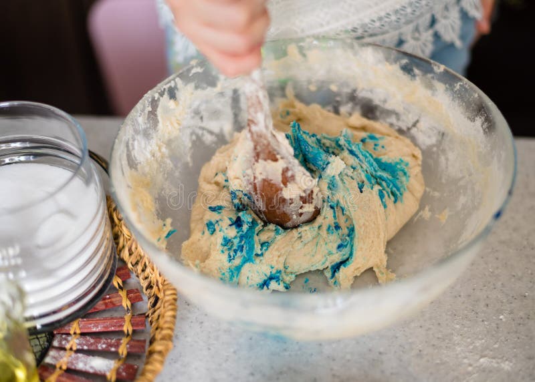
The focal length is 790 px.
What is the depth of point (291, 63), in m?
0.55
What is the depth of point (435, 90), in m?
0.51
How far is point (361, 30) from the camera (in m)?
0.56
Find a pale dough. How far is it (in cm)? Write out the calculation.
Pixel: (342, 223)
Endpoints: (186, 261), (420, 157)
Size in pixels = sqrt((420 - 186)^2 + (261 - 157)^2) = 256 px
Actual size ≈ 15.9 cm
Distance from the camera = focal length * actual size / size in pixels = 790 * 15.9 / 256 = 49.1 cm
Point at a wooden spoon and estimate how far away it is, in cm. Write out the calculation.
Pixel: (276, 166)
Endpoints: (248, 77), (295, 226)
Size in pixels = sqrt((295 - 248)^2 + (226 - 77)^2) = 156 px
Actual size ≈ 9.5 cm
Distance from the camera = focal length * actual size / size in pixels = 790 * 9.5 / 156 = 48.1 cm
